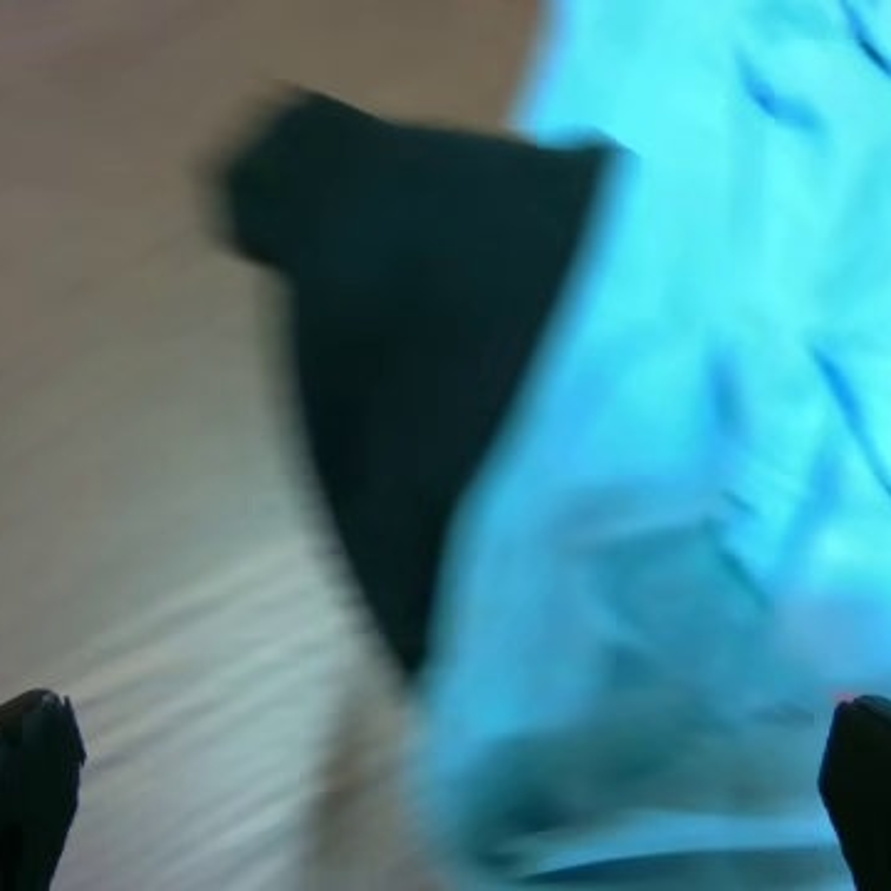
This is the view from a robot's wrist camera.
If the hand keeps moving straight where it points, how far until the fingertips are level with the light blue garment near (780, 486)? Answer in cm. About 14.6 centimeters
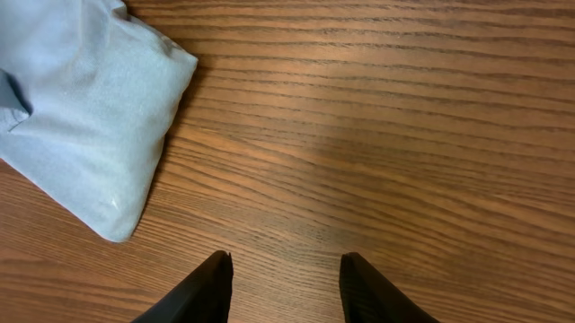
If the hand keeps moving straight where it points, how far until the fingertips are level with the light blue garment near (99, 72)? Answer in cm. About 12.6 centimeters
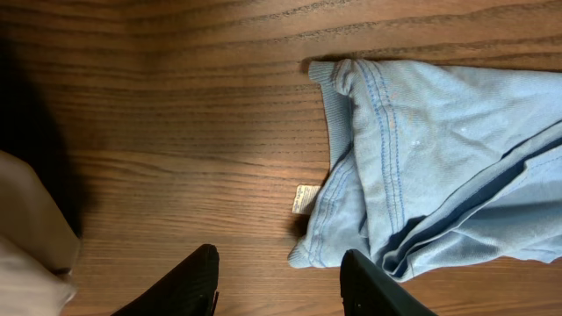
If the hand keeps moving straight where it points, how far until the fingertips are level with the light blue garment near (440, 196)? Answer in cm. About 10.9 centimeters
